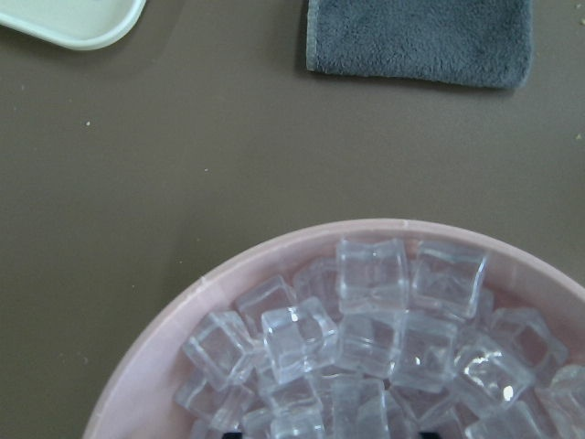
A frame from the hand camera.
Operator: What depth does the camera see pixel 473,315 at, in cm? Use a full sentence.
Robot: The range from the camera to pixel 473,315 is 15.3 cm.
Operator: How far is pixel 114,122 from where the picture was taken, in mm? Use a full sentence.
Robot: In this image, the depth of pixel 114,122 is roughly 248 mm.
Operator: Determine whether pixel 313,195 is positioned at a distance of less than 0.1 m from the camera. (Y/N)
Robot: N
